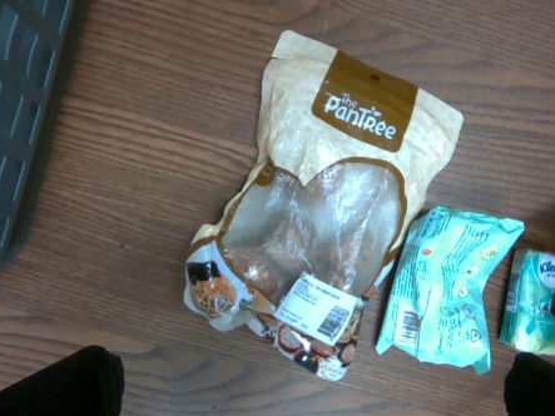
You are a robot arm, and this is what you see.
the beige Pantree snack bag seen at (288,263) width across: 11.9 cm
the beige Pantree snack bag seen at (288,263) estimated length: 21.1 cm
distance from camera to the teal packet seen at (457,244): 28.7 cm
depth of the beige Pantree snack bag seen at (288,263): 27.6 cm
